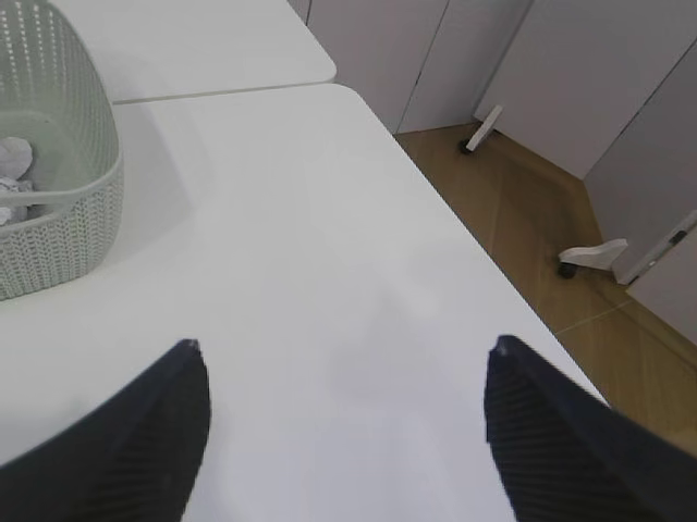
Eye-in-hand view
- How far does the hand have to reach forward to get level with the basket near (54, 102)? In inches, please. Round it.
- It's 13 in.
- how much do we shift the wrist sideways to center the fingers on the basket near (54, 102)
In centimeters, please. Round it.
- About 22 cm left, I think.
